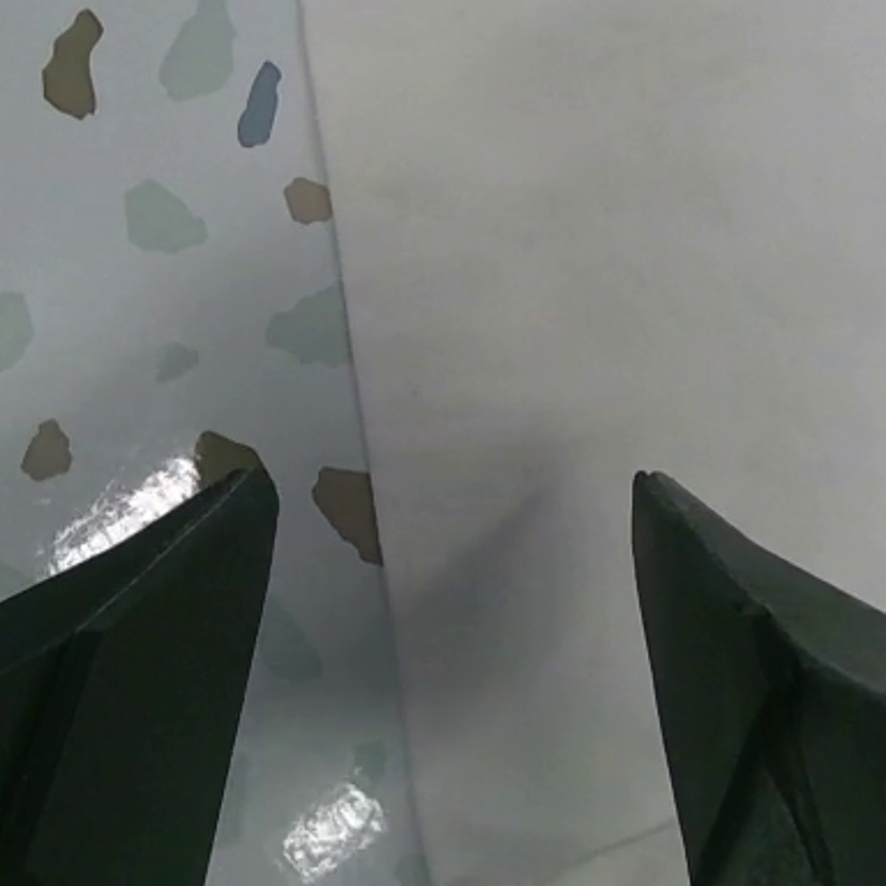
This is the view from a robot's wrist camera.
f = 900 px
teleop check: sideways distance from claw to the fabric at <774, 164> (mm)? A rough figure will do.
right: 64 millimeters
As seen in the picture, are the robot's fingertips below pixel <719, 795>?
no
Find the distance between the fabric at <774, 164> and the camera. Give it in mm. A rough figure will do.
181 millimeters
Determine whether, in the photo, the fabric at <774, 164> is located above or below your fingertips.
above
